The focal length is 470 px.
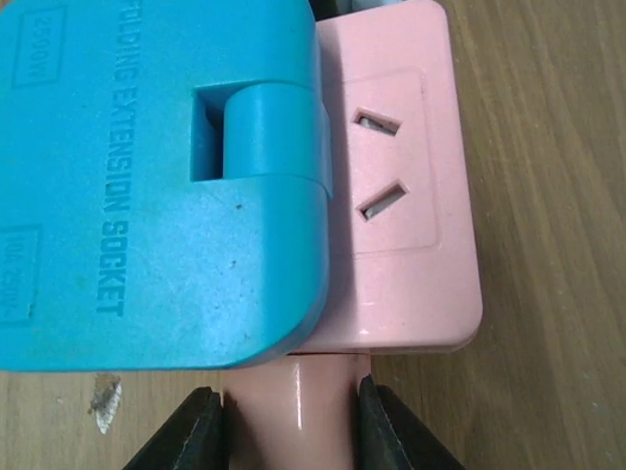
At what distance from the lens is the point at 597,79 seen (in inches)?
7.66

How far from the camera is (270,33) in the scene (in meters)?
0.067

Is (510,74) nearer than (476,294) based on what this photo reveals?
No

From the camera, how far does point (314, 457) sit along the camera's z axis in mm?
76

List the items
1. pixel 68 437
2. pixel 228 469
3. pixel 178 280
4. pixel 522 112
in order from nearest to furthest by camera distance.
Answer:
pixel 178 280 → pixel 228 469 → pixel 68 437 → pixel 522 112

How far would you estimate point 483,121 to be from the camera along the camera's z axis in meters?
0.186

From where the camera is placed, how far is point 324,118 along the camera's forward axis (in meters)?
0.071

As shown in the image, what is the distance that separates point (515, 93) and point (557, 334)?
0.309ft

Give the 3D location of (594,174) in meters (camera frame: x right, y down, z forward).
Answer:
(0.107, -0.023, 0.183)

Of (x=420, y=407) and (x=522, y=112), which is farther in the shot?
(x=522, y=112)

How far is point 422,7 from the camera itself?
0.268ft

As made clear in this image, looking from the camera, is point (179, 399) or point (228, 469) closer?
point (228, 469)

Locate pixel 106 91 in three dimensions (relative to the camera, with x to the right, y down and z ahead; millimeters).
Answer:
(-31, -21, 68)

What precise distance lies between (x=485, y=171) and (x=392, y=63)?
112 millimetres

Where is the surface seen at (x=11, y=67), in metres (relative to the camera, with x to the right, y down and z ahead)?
(-0.048, -0.026, 0.072)

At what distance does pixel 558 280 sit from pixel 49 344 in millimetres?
165

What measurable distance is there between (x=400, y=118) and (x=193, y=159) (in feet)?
0.113

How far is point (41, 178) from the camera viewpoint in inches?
2.58

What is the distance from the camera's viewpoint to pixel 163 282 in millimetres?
59

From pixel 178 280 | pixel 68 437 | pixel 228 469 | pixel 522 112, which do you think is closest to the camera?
pixel 178 280

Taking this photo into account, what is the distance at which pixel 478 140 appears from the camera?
18.3 cm

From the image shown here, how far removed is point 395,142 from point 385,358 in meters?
0.100

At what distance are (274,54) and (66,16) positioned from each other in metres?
0.036
